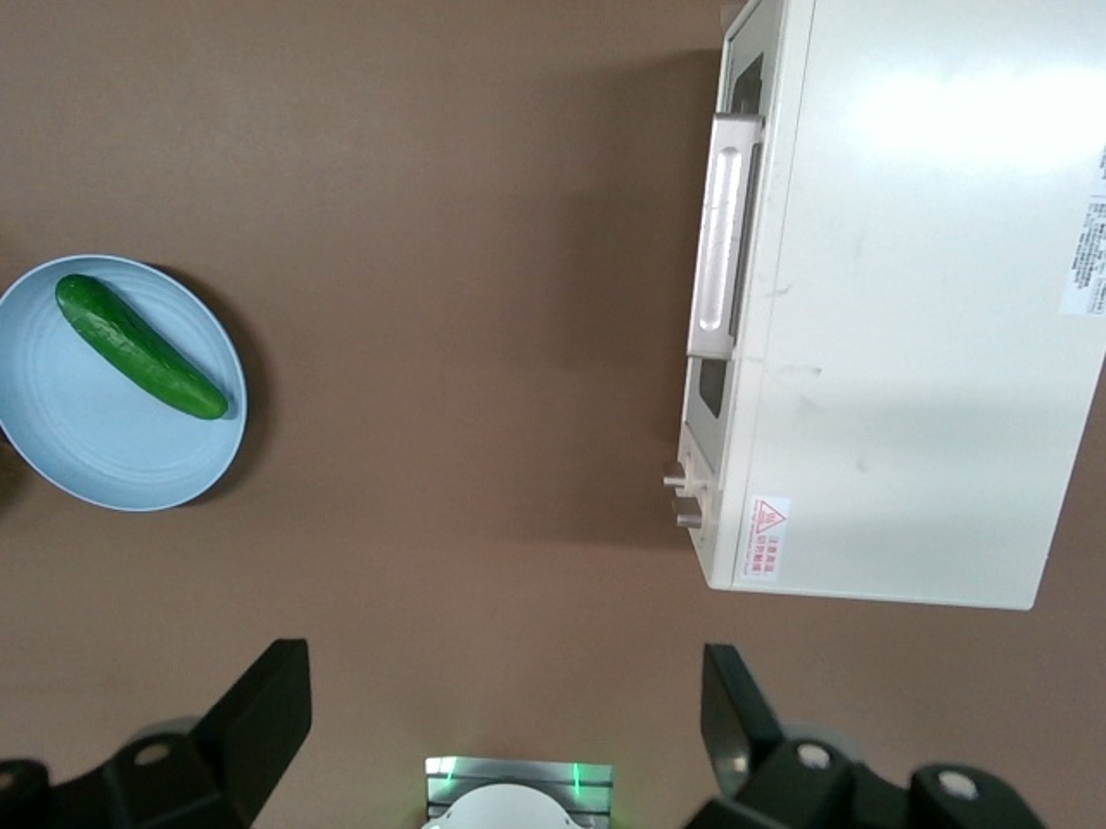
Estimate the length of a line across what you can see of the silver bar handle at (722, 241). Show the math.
Physical span: about 13.2 cm
Edges: (707, 358), (738, 117)
Span in pixels = sqrt((738 - 707)^2 + (358 - 117)^2) = 243 px
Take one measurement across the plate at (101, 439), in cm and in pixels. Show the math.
Physical span: about 22.3 cm
Edges: (123, 259), (123, 508)
Span in pixels = 508 - 259 = 249 px
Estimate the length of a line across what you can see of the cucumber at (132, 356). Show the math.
Physical span: about 4.1 cm
Edges: (120, 370), (155, 332)
Span in pixels = sqrt((155 - 120)^2 + (370 - 332)^2) = 52 px
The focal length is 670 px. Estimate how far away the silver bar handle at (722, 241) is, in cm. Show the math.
Distance from the camera = focal length * physical span / span in pixels = 670 * 13.2 / 243 = 36.4 cm
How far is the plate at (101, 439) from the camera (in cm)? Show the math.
Distance from the camera = focal length * physical span / span in pixels = 670 * 22.3 / 249 = 60.0 cm
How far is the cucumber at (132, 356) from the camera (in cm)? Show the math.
Distance from the camera = focal length * physical span / span in pixels = 670 * 4.1 / 52 = 52.8 cm
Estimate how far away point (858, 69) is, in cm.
32.9
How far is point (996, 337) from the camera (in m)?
0.363
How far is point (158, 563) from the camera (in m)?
0.639
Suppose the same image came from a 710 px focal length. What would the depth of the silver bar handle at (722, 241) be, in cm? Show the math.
Distance from the camera = focal length * physical span / span in pixels = 710 * 13.2 / 243 = 38.6 cm
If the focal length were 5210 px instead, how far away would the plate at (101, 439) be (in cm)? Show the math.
Distance from the camera = focal length * physical span / span in pixels = 5210 * 22.3 / 249 = 466.6 cm
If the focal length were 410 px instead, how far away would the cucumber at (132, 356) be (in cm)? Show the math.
Distance from the camera = focal length * physical span / span in pixels = 410 * 4.1 / 52 = 32.3 cm
